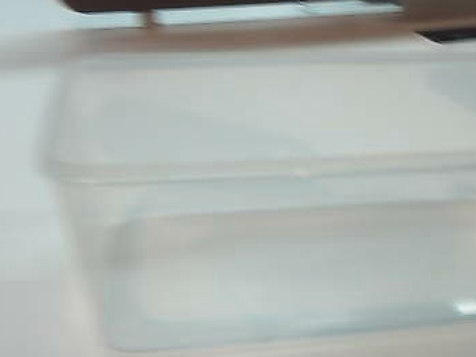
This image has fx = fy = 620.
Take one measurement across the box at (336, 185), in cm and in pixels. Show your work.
True size ~ 16.6 cm
Edges: (336, 58), (338, 332)
Size in the image = sqrt((338 - 336)**2 + (332 - 58)**2) = 274 px
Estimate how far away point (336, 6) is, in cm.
83.2
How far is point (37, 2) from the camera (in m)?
0.779
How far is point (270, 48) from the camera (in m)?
0.697
